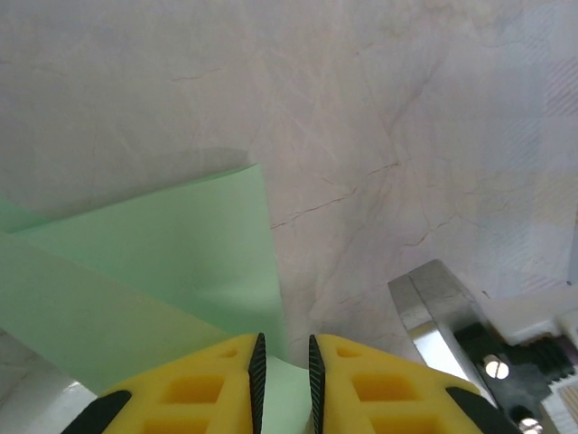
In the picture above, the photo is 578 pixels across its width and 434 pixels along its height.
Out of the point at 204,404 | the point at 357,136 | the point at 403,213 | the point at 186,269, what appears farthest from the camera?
the point at 403,213

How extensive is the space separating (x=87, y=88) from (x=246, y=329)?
0.298ft

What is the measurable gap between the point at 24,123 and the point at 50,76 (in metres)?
0.012

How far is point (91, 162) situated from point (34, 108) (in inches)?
0.64

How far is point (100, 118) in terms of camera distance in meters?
0.089

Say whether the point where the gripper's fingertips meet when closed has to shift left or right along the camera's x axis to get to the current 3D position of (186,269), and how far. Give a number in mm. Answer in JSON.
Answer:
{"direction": "left", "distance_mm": 31}

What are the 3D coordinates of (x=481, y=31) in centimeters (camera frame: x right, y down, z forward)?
(12.8, -12.1, 22.6)

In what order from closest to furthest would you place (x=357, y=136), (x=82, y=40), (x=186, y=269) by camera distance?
(x=82, y=40) < (x=186, y=269) < (x=357, y=136)

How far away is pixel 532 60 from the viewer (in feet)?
0.979

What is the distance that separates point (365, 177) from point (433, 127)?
6.8cm

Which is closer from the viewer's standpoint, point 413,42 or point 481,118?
point 413,42

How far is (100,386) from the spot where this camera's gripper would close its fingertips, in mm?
51

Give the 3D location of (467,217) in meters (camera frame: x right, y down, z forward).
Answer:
(0.129, -0.001, 0.247)

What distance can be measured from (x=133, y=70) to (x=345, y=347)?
0.087m

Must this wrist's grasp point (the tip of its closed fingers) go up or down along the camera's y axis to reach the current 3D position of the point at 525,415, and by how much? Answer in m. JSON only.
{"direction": "down", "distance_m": 0.023}

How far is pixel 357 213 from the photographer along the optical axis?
6.43 inches

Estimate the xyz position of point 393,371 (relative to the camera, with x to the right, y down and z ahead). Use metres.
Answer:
(0.022, 0.030, 0.070)

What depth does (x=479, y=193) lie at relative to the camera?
257 millimetres

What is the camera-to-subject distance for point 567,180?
443 millimetres

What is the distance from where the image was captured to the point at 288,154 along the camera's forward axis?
13.1cm

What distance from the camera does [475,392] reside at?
0.202 feet

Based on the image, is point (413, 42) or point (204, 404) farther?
point (413, 42)

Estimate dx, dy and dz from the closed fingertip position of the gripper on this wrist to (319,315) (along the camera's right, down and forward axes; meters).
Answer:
(0.015, 0.007, 0.062)

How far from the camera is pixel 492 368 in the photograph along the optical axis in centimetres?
10.3

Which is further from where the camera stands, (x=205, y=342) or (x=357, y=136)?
(x=357, y=136)

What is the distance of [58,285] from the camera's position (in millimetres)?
86

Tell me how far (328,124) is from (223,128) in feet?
0.161
